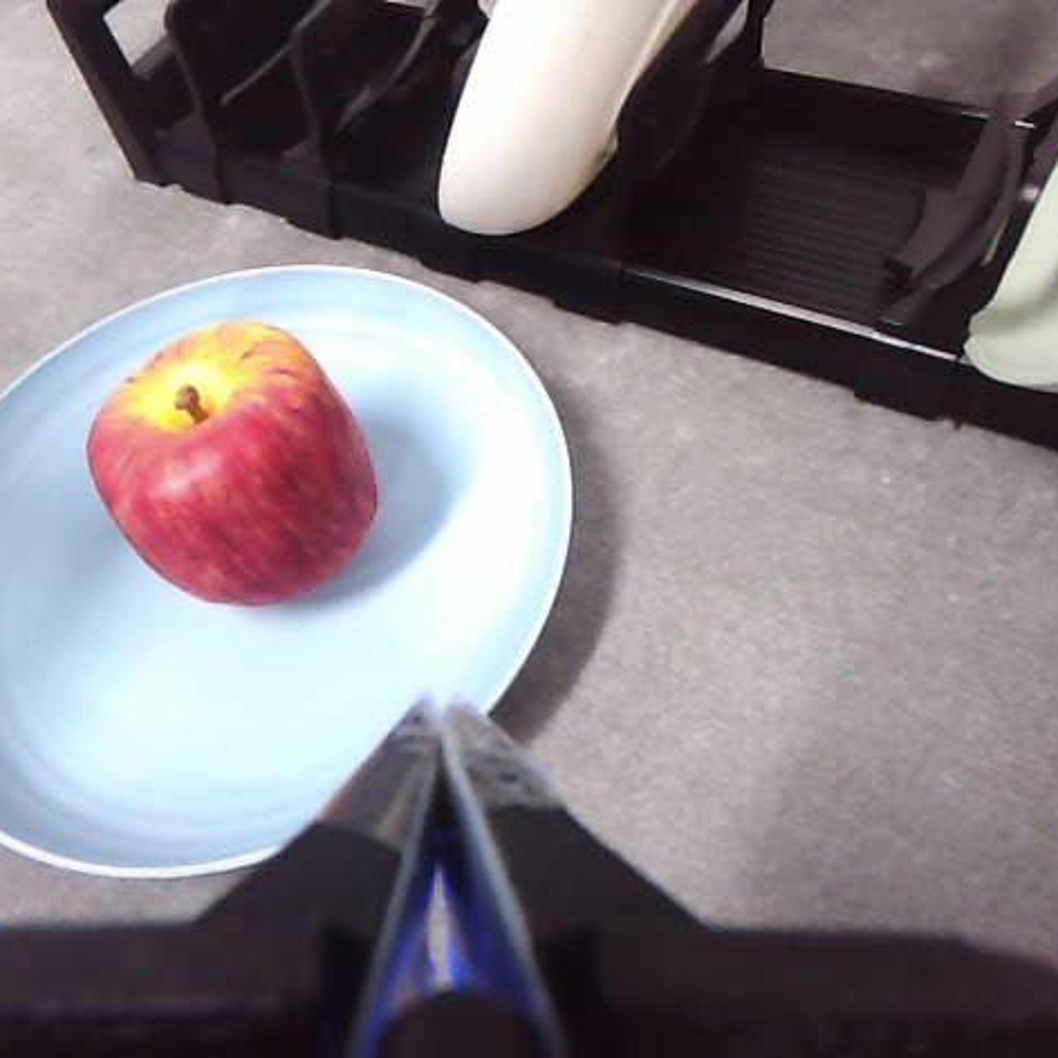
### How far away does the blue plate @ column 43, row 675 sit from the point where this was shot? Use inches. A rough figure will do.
11 in.

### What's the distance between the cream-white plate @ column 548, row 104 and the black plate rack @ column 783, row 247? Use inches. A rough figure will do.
5 in.

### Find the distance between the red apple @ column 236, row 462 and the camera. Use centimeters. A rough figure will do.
24 cm.

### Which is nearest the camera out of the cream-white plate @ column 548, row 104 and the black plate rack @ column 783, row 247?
The cream-white plate.

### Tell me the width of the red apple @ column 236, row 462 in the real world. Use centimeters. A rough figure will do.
6 cm.

